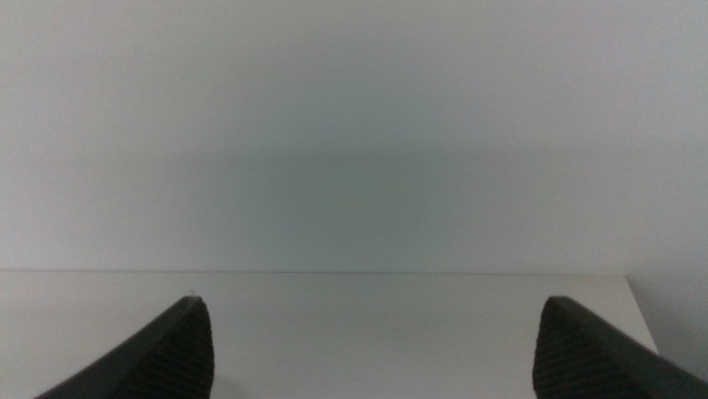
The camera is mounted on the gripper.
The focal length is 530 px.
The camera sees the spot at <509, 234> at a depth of 24 inches.
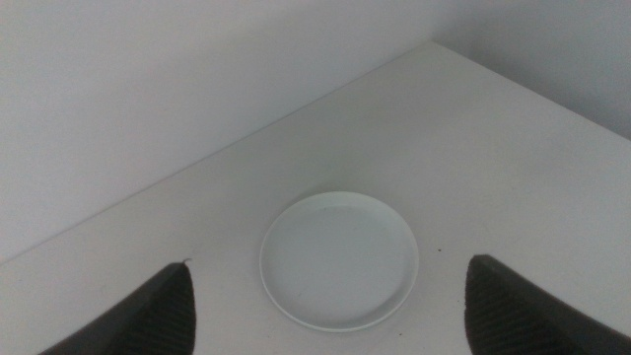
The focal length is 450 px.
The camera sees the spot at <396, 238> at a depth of 22 inches.
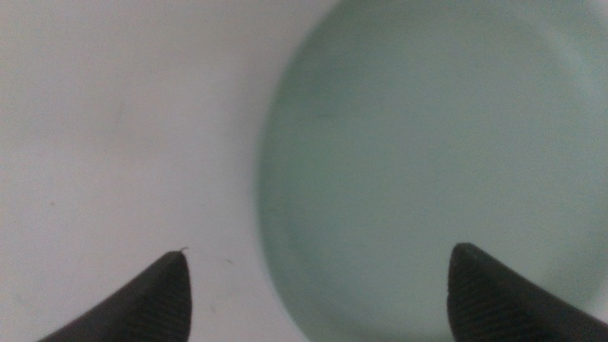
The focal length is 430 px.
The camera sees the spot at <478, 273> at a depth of 4 inches.
